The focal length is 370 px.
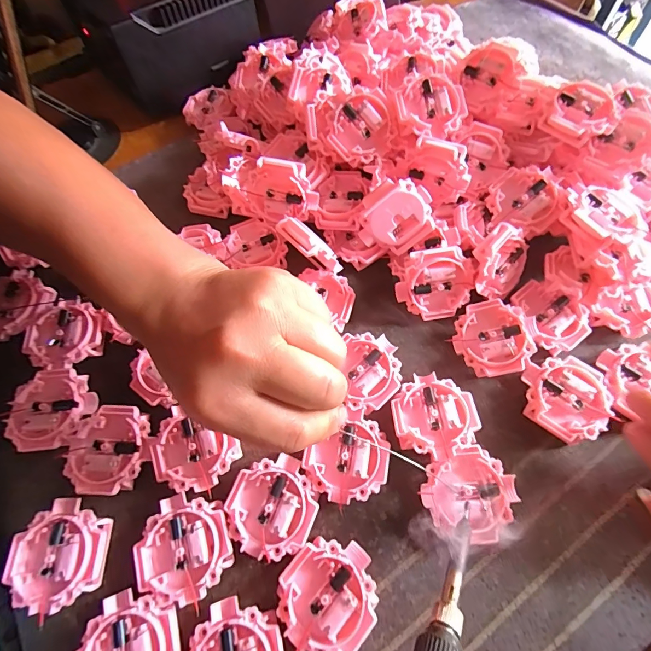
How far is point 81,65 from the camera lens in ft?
1.199

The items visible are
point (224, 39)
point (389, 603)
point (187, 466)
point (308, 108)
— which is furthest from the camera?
point (224, 39)

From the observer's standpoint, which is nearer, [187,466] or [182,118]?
[187,466]

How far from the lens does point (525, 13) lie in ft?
1.333

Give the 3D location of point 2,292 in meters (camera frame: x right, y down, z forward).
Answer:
(-0.246, -0.026, 0.297)

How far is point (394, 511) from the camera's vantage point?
0.770 feet

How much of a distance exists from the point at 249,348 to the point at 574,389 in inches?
8.31

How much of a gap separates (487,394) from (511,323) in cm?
5.2

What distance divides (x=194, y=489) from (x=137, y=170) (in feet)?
0.961

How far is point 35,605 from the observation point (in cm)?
22.2

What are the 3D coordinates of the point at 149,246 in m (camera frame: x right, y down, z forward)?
(-0.096, -0.044, 0.208)

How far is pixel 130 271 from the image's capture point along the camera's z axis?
20.2 centimetres

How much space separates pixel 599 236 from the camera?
0.234m

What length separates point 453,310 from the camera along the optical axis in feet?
0.881

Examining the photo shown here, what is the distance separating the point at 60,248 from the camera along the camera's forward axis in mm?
206

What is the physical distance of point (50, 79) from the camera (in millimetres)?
393

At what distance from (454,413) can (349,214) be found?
0.159m

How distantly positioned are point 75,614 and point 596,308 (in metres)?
0.382

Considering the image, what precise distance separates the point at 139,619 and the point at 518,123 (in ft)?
1.323

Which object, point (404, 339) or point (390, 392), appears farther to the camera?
point (404, 339)

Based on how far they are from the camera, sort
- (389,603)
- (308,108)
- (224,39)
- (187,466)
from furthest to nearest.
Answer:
1. (224,39)
2. (308,108)
3. (187,466)
4. (389,603)

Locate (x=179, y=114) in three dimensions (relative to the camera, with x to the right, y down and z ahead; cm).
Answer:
(-14.8, -21.6, 37.9)
